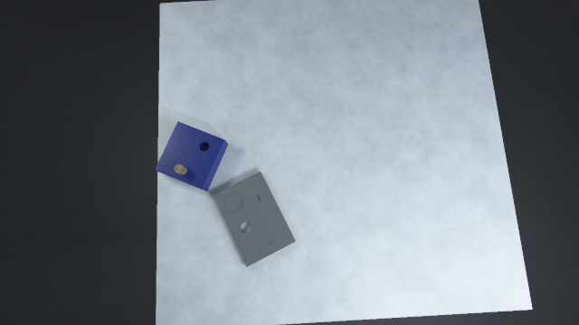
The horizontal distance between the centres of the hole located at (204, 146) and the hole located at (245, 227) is 21.5cm.
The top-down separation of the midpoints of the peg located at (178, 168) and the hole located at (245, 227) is 19.9cm.
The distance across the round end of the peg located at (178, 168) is 2.1cm.
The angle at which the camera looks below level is 80°.
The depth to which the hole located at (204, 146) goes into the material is 2.4cm.
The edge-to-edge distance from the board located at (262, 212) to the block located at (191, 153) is 1.9cm.
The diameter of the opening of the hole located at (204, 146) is 2.3cm.
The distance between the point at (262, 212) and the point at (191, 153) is 22.2cm.
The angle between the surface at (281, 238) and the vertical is 90°.
